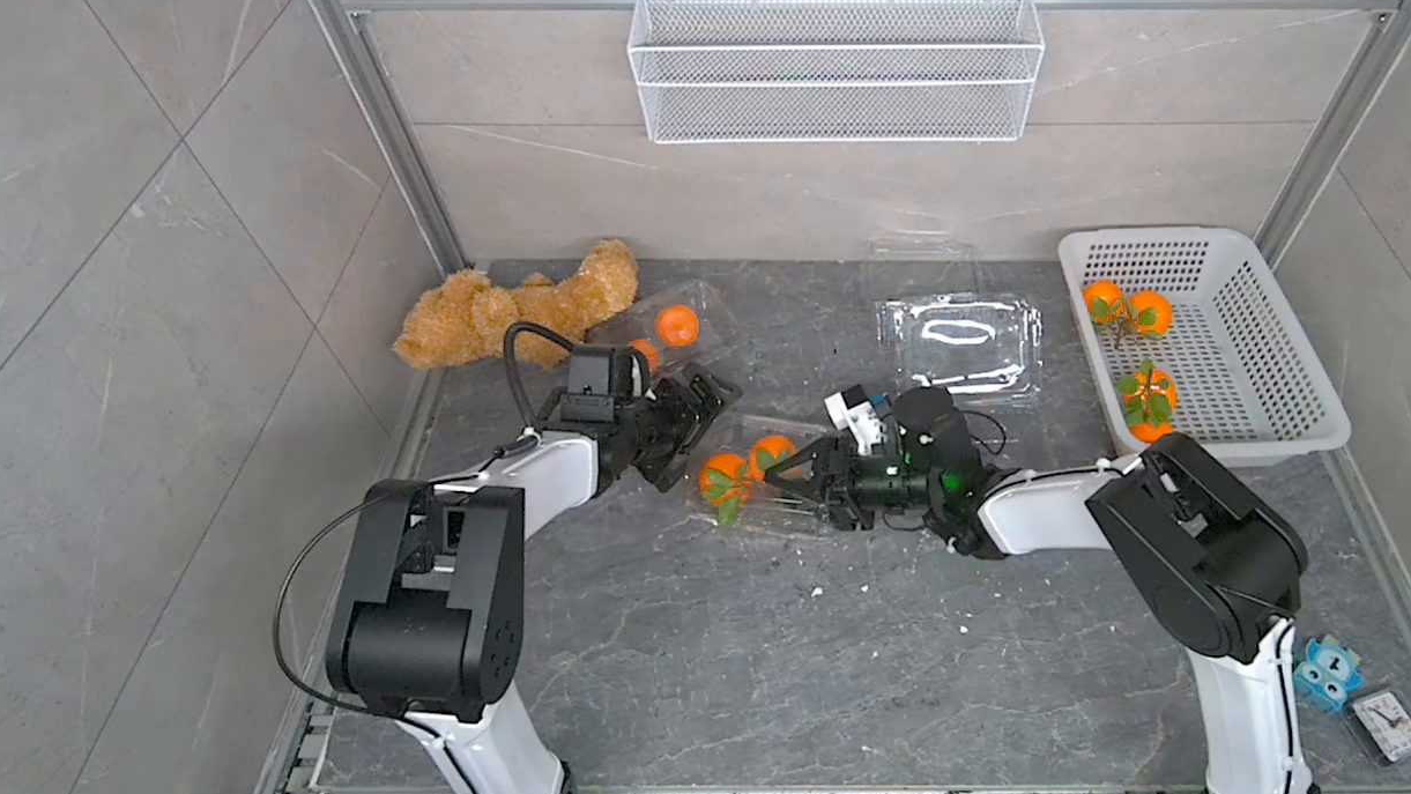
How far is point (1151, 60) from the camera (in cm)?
101.6
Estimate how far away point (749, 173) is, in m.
1.15
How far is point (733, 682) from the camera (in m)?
0.86
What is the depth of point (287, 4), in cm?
88.6
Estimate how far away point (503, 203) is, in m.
1.19
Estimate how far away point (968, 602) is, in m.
0.91
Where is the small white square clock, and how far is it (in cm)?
(1387, 721), 81.3 cm
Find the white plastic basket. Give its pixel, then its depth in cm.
(1233, 342), 111.9 cm
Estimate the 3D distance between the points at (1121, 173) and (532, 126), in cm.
78.4
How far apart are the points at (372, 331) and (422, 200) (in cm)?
20.6
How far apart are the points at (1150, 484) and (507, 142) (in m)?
0.89
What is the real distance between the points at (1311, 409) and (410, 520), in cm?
94.4
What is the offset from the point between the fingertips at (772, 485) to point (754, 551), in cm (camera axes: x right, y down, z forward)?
-2.3, 8.2, 4.2
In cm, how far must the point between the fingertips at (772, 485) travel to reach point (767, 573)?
10.5
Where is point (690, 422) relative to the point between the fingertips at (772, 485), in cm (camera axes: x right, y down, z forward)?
-8.2, -7.3, -4.2
